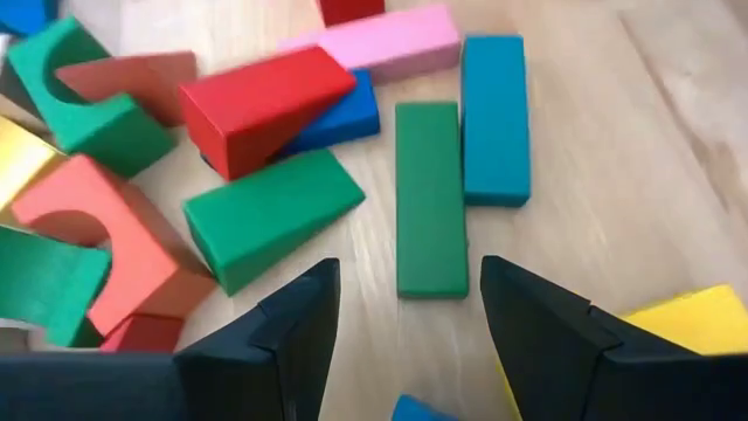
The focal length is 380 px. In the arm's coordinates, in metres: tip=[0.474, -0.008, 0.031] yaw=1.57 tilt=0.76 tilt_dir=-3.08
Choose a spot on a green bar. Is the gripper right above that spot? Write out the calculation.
Green bar: pixel (430, 193)
Spot straight below the gripper: (411, 292)
Error right in the image ≈ 0.008 m
Error up in the image ≈ 0.034 m
Image right, in the arm's axes = (cos(yaw), sin(yaw)) = (cos(1.57), sin(1.57)) = (0.001, 1.000)
Image up, in the arm's axes = (-sin(yaw), cos(yaw)) = (-1.000, 0.001)
Move = error right × image right + error up × image up = 0.008 × (0.001, 1.000) + 0.034 × (-1.000, 0.001) = (-0.034, 0.008) m
Goal = tip + move = (0.474, -0.008) + (-0.034, 0.008) = (0.440, 0.000) m
Length of the move = √((-0.034)² + 0.008²) = 0.035 m
Lined up (within 0.02 m)? 0.035 ≥ 0.02, so no
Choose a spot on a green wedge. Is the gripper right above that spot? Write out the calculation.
Green wedge: pixel (274, 216)
Spot straight below the gripper: (411, 292)
Error right in the image ≈ -0.047 m
Error up in the image ≈ 0.026 m
Image right, in the arm's axes = (cos(yaw), sin(yaw)) = (cos(1.57), sin(1.57)) = (0.001, 1.000)
Image up, in the arm's axes = (-sin(yaw), cos(yaw)) = (-1.000, 0.001)
Move = error right × image right + error up × image up = -0.047 × (0.001, 1.000) + 0.026 × (-1.000, 0.001) = (-0.026, -0.047) m
Goal = tip + move = (0.474, -0.008) + (-0.026, -0.047) = (0.448, -0.055) m
Length of the move = √((-0.026)² + (-0.047)²) = 0.054 m
Lined up (within 0.02 m)? 0.054 ≥ 0.02, so no
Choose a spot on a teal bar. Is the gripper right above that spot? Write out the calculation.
Teal bar: pixel (493, 117)
Spot straight below the gripper: (411, 292)
Error right in the image ≈ 0.034 m
Error up in the image ≈ 0.066 m
Image right, in the arm's axes = (cos(yaw), sin(yaw)) = (cos(1.57), sin(1.57)) = (0.001, 1.000)
Image up, in the arm's axes = (-sin(yaw), cos(yaw)) = (-1.000, 0.001)
Move = error right × image right + error up × image up = 0.034 × (0.001, 1.000) + 0.066 × (-1.000, 0.001) = (-0.066, 0.034) m
Goal = tip + move = (0.474, -0.008) + (-0.066, 0.034) = (0.408, 0.026) m
Length of the move = √((-0.066)² + 0.034²) = 0.074 m
Lined up (within 0.02 m)? 0.074 ≥ 0.02, so no
